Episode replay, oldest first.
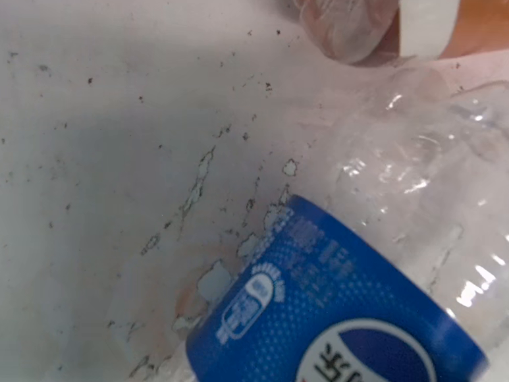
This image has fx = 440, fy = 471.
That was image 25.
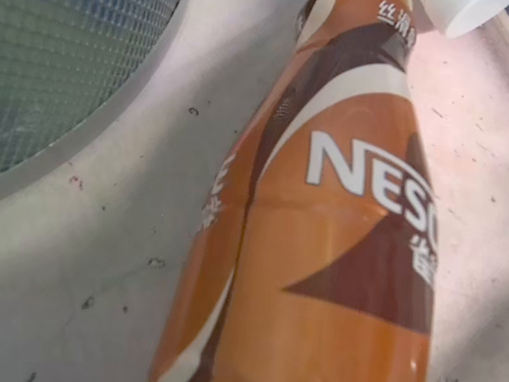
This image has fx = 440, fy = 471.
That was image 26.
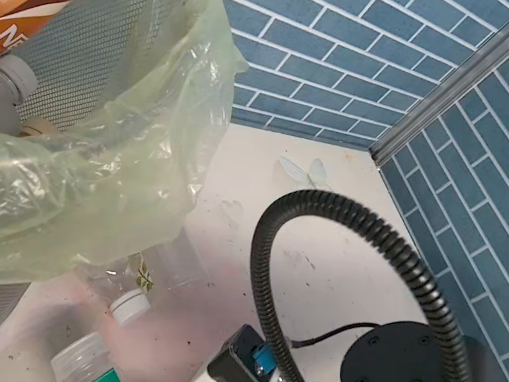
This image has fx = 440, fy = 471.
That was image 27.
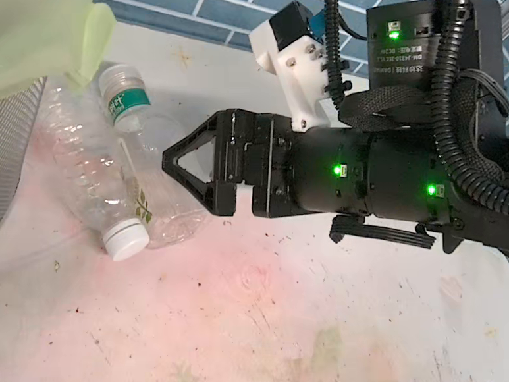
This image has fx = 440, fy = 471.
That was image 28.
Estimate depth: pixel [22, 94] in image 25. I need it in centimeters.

Roughly 13.0 cm

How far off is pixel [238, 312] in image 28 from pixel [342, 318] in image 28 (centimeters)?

Roughly 11.8 cm

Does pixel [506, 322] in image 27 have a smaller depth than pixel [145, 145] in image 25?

No

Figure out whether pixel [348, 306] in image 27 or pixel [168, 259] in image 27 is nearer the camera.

Pixel [168, 259] in image 27

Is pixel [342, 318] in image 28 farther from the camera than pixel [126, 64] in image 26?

Yes

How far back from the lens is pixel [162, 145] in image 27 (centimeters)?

Roughly 14.8 cm

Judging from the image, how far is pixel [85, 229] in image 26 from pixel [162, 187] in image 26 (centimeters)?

Roughly 2.5 cm

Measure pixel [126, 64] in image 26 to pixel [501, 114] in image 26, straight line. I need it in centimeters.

Roughly 13.7 cm

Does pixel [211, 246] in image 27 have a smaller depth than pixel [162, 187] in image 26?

No

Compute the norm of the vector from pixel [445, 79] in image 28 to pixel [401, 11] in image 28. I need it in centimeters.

Roughly 4.9 cm

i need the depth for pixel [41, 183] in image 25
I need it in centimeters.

Roughly 13.1 cm

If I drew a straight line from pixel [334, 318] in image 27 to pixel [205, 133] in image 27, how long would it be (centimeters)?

Roughly 47.3 cm

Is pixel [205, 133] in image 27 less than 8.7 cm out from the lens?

No

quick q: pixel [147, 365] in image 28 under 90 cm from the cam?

Yes

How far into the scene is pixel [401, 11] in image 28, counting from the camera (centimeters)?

Roughly 23.8 cm

